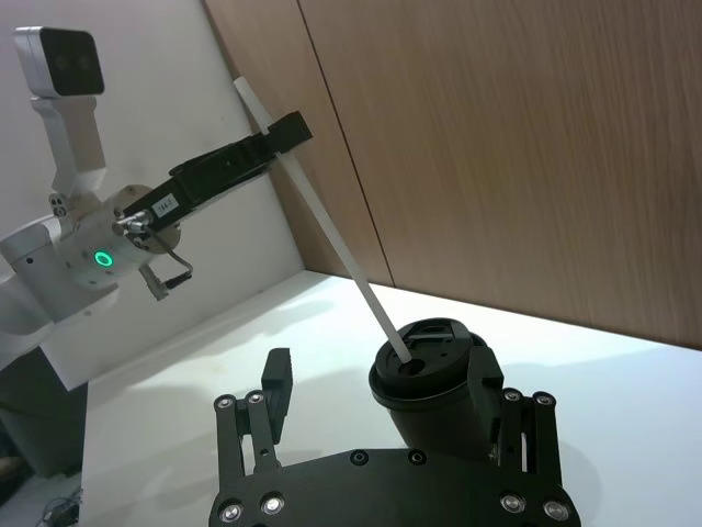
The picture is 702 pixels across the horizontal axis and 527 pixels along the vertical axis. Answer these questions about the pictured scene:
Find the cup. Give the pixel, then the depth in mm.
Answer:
(433,383), 275 mm

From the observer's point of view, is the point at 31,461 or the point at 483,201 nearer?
the point at 483,201

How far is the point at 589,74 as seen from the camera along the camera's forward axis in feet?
1.106

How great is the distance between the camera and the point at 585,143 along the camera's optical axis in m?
0.365

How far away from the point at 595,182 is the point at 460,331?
190mm

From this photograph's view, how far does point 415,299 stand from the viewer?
664 mm

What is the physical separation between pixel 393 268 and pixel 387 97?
280mm

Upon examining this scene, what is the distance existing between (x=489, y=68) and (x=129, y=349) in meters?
0.798

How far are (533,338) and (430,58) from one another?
0.321 metres

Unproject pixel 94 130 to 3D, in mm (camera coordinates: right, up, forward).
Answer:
(-190, 99, 315)

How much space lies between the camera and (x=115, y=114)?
783 mm

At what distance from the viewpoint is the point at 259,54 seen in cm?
75.4

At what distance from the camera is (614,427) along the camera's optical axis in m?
0.322

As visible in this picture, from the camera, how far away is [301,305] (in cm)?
79.5

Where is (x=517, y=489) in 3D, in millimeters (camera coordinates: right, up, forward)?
(43, -59, 112)

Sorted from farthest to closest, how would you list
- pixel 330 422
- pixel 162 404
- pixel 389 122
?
1. pixel 162 404
2. pixel 389 122
3. pixel 330 422

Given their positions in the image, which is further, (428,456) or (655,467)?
(655,467)

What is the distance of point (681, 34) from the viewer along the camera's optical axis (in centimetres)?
28.1
